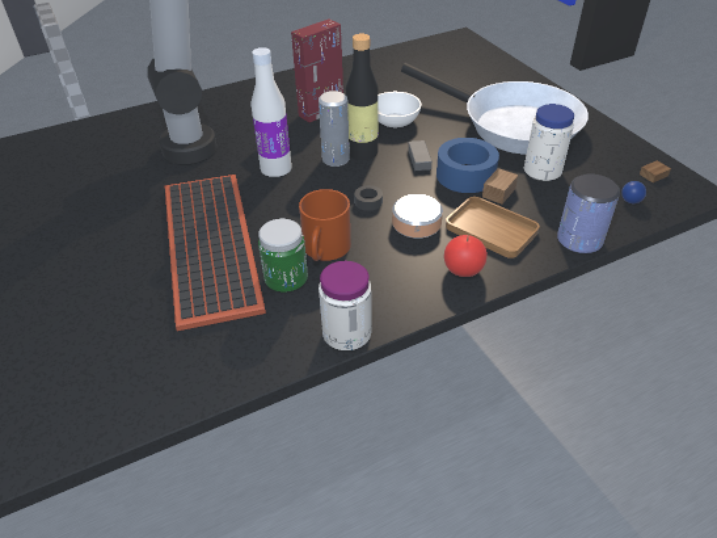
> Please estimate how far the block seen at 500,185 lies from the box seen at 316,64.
17.8 inches
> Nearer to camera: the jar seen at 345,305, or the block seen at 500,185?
the jar
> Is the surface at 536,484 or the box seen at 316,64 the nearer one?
the box seen at 316,64
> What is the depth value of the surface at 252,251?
40.4 inches
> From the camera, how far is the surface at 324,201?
40.9 inches
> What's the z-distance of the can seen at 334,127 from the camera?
45.6 inches
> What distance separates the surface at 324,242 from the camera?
39.3 inches
